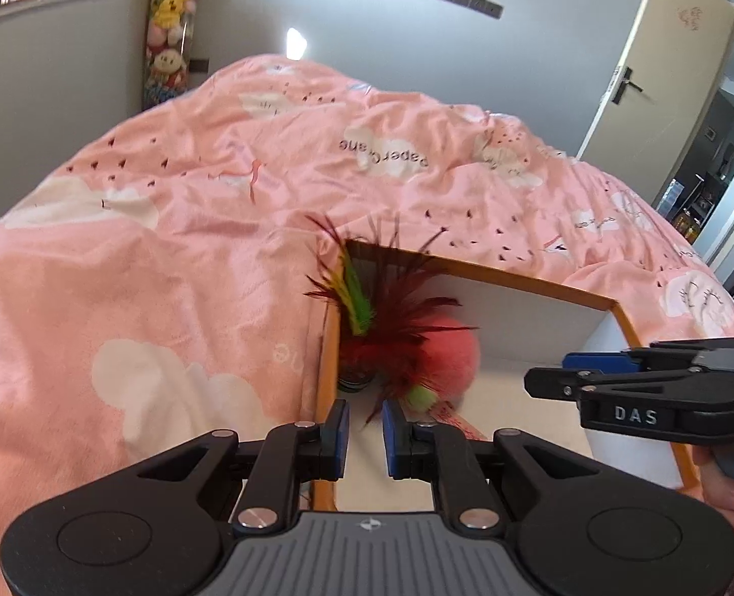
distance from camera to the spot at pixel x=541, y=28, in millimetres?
1504 millimetres
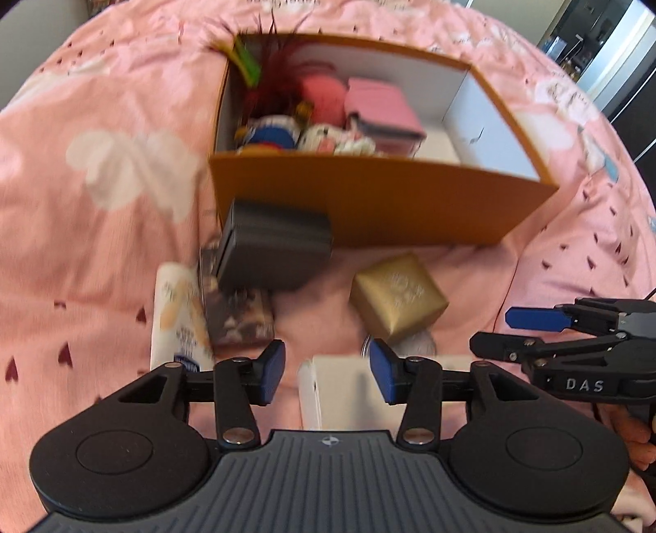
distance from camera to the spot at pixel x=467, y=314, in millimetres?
280 millimetres
